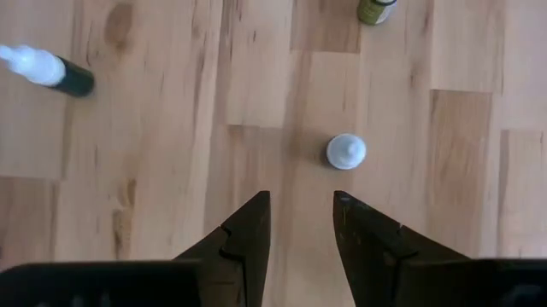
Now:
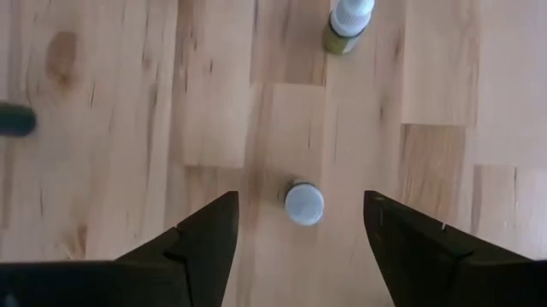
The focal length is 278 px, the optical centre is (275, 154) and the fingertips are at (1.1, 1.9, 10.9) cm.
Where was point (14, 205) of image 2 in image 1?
[72, 159]
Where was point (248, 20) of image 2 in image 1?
out of view
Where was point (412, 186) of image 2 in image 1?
[441, 147]
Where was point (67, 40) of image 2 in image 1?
[125, 10]
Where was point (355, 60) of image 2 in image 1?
[387, 31]
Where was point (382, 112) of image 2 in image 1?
[412, 78]
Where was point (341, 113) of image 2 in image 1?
[374, 79]
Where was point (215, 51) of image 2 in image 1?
[258, 22]
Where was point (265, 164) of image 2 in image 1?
[303, 124]
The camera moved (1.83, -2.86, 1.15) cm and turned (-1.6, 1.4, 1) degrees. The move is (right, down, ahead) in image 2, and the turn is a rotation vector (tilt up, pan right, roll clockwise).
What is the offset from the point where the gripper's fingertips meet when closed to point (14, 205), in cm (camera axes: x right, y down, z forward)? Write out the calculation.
Same point in image 1: (72, 159)
Lens distortion: small
With the camera's turn undone = (72, 159) rotated by (1.6, -1.4, -1) degrees = (62, 155)
Disparity in y = 155 - 205 = -50 px
Pixels from centre = 155 - 154 = 1 px
Depth = (focal length × move down - pixels from centre × move ahead) / disparity = (278 × (-2.86) - 1 × 1.15) / (-50) = (-795.08 - 1.15) / (-50) = -796.23 / (-50) = 15.9 cm
Right of the camera ≈ -15.1 cm
Down from the camera ≈ 3.0 cm
From the fingertips = (right, down, depth) - fingertips = (-15.1, 3.0, 15.9) - (1.1, 1.9, 10.9) = (-16.2, 1.1, 5.0) cm
If I closed now, would that point be between the fingertips? no
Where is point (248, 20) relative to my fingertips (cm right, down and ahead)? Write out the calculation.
Same point in image 1: out of view, so can't triangulate
Depth by eye ≈ 15.9 cm
Right of the camera = (x - centre x) × depth / focal length = (248 - 275) × 15.9 / 278 = -1.5 cm
Down from the camera = (y - centre y) × depth / focal length = (20 - 154) × 15.9 / 278 = -7.7 cm
From the fingertips = (right, down, depth) - fingertips = (-1.5, -7.7, 15.9) - (1.1, 1.9, 10.9) = (-2.6, -9.6, 5.0) cm
If I closed now, would that point be between the fingertips? no
